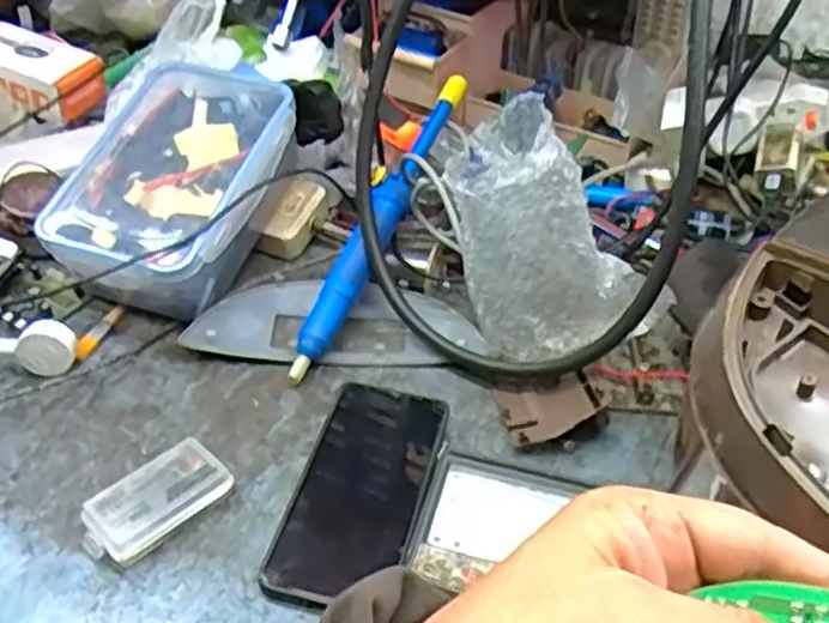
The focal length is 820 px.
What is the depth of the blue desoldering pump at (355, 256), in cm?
66.1
